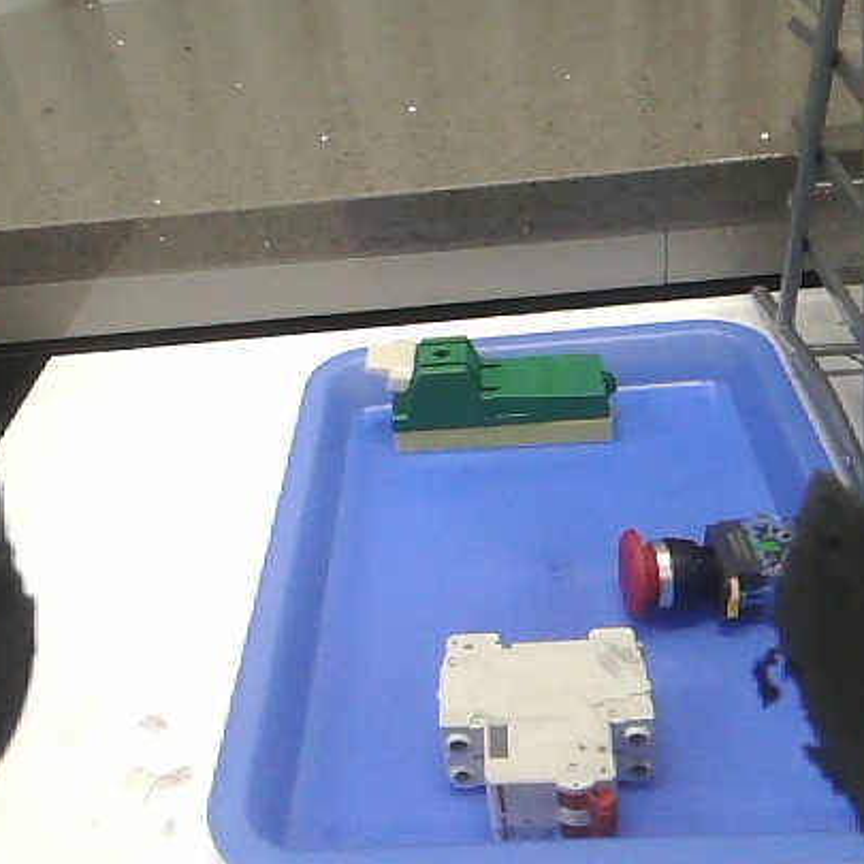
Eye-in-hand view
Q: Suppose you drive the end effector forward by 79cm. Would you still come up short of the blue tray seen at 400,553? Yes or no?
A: No.
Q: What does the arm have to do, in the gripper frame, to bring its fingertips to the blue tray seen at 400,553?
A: 0.3cm left, 20.3cm down and 33.2cm forward.
